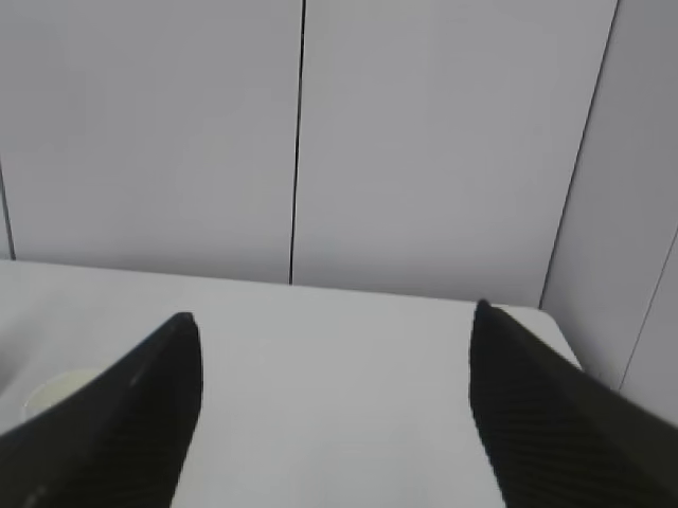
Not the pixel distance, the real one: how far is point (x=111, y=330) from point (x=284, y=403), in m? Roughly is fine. 0.24m
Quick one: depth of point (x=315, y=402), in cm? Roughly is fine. 54cm
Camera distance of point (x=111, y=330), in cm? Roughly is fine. 62cm
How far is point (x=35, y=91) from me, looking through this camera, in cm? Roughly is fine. 67cm
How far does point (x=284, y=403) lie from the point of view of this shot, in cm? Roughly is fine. 54cm
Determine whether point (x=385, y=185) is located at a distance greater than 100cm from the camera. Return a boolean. false
